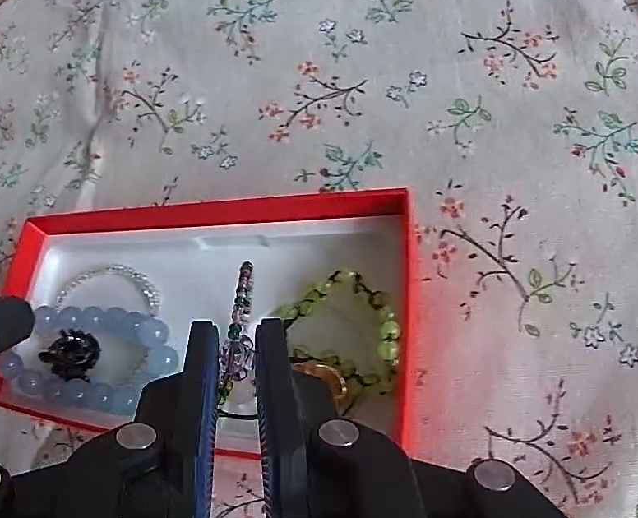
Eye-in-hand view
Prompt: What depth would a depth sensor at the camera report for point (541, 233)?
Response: 20.6 centimetres

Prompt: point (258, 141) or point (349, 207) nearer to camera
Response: point (349, 207)

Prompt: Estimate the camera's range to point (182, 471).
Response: 7.6 centimetres

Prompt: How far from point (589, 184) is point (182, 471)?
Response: 20.6 centimetres

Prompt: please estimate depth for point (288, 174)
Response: 25.4 centimetres

